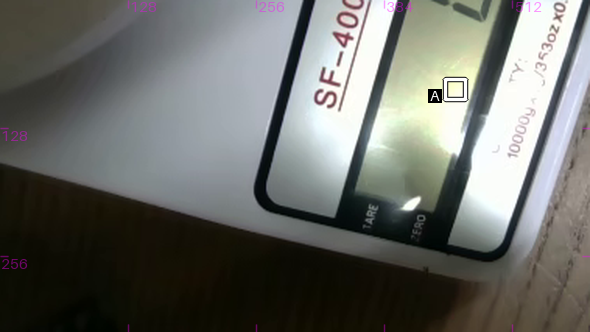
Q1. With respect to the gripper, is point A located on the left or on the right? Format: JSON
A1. {"value": "right"}

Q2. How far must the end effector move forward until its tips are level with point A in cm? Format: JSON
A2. {"value_cm": 2.7}

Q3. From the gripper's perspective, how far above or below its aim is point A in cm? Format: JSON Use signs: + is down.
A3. {"down_cm": -3.8}

